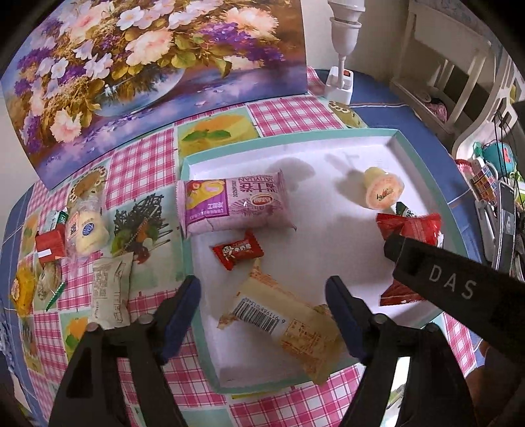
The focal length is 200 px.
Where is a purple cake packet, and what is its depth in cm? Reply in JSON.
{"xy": [233, 204], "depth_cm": 15.9}
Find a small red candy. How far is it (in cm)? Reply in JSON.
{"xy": [238, 251], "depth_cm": 16.7}
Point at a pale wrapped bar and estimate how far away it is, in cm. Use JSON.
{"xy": [110, 292], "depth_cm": 15.3}
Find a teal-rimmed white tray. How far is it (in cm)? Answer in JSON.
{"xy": [213, 298], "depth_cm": 16.7}
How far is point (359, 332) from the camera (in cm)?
6.7
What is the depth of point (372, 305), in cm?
15.6
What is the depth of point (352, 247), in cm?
18.0
